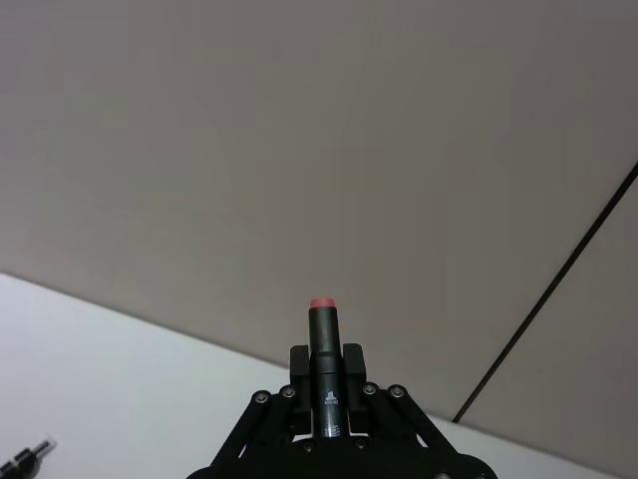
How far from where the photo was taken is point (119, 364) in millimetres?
311

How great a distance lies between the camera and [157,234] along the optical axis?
0.281m

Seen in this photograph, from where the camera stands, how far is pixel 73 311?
33.9cm

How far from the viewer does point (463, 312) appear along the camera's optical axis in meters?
0.243

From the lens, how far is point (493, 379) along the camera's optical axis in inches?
10.54

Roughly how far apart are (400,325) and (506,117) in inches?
5.79

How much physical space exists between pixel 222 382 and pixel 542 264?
243mm

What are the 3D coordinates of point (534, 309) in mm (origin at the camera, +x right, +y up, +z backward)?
(127, -41, -226)

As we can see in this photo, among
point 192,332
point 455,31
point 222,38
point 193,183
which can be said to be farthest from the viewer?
point 192,332

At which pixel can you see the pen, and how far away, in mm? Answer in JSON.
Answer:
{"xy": [323, 334], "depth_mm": 153}

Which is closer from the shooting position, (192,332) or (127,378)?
(127,378)

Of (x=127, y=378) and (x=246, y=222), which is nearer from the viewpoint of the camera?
(x=246, y=222)

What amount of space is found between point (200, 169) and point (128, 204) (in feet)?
0.238

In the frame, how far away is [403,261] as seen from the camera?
0.234 meters

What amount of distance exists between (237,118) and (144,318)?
0.726 feet

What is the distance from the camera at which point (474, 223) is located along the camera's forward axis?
0.677 ft

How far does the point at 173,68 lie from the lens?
0.206 metres

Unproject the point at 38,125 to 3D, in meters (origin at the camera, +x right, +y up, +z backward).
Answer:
(-0.182, 0.075, -0.254)
